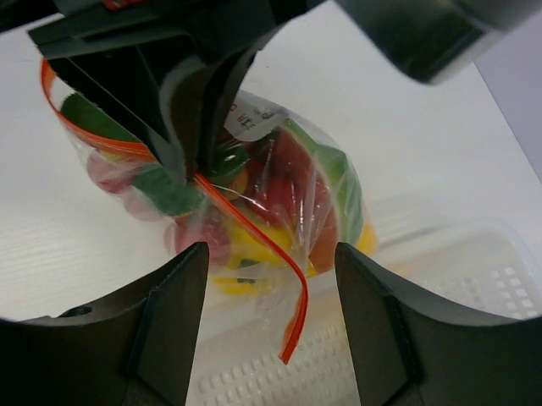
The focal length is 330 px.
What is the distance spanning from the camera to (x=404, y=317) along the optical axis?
71mm

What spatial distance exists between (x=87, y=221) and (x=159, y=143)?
204 mm

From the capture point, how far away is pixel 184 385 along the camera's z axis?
11.0 centimetres

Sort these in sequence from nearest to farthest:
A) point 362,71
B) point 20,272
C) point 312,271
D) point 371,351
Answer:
point 371,351, point 312,271, point 20,272, point 362,71

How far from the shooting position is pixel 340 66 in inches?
18.04

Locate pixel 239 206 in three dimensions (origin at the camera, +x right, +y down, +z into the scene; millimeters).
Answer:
(-21, 0, 197)

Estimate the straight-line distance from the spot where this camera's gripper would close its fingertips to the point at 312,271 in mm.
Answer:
95

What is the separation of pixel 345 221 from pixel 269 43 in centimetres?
31.9

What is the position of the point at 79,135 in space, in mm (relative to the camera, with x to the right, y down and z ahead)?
(-111, -40, 186)

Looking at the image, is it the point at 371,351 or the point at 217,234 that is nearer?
the point at 371,351

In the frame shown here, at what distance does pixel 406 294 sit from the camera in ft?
0.283

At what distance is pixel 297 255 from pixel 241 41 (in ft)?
0.484

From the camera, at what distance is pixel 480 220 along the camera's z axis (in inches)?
11.62

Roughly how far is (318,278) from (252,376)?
0.128m

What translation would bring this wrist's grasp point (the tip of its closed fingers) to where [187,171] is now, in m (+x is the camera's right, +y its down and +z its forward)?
(-0.041, -0.037, 0.013)

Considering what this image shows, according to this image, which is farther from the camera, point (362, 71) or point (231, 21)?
point (362, 71)

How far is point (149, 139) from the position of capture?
156 millimetres

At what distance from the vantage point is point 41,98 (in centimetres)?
33.8

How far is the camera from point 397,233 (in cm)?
39.1

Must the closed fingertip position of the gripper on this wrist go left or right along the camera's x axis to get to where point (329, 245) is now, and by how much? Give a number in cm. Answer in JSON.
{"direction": "right", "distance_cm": 3.9}

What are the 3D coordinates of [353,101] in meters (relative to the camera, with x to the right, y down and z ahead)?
(0.106, -0.140, 0.443)

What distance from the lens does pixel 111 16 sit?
8.5cm

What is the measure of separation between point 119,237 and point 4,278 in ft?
0.310

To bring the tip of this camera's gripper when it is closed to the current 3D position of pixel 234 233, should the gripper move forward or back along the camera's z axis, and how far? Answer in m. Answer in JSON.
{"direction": "forward", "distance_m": 0.057}

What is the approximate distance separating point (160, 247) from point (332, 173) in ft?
0.624

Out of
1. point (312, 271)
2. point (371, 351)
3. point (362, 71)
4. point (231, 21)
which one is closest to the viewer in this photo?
point (231, 21)
